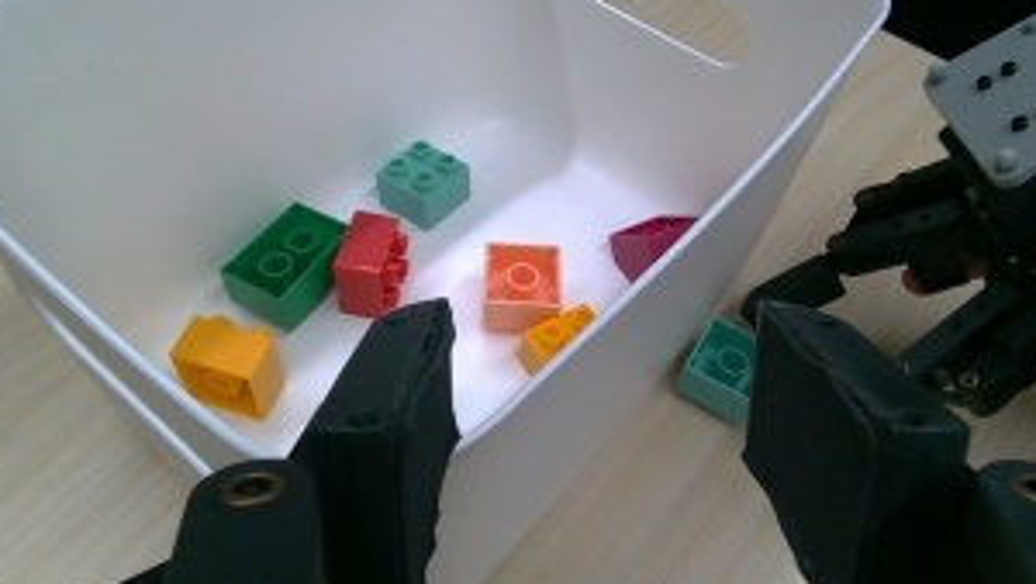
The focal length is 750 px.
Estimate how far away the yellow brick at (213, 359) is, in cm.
26.4
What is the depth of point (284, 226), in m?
0.321
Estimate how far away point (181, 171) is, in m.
0.270
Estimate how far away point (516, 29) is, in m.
0.358
